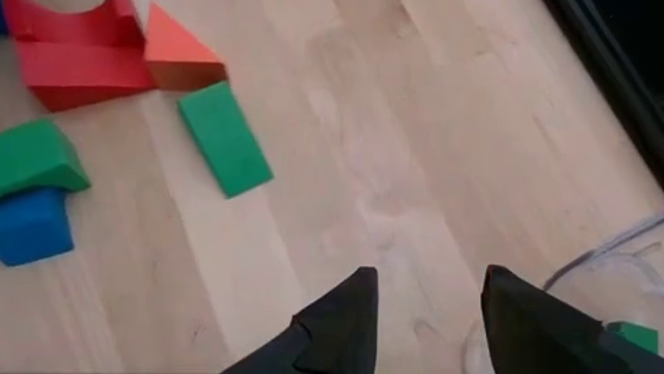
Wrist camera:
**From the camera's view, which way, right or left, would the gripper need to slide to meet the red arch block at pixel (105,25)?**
Left.

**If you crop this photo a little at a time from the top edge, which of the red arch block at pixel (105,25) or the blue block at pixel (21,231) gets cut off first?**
The red arch block.

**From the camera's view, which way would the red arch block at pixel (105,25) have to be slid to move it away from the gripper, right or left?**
Left.

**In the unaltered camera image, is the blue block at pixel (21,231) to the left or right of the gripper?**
Left.

